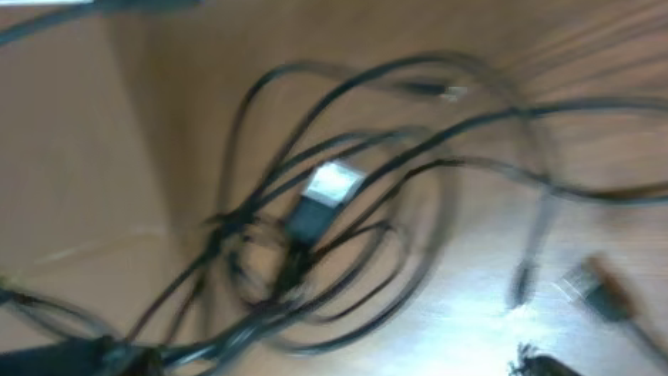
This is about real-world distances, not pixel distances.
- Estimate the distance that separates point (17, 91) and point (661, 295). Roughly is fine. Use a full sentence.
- The direct distance between point (17, 91) and point (661, 295) works out to 889 mm.
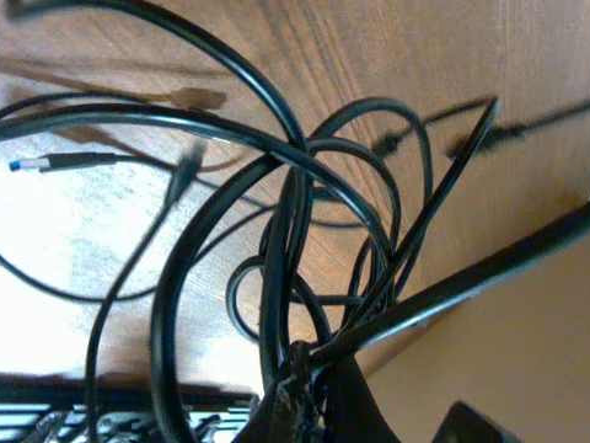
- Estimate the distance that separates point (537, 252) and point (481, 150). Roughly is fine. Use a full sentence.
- The direct distance between point (537, 252) and point (481, 150) works out to 412 mm.
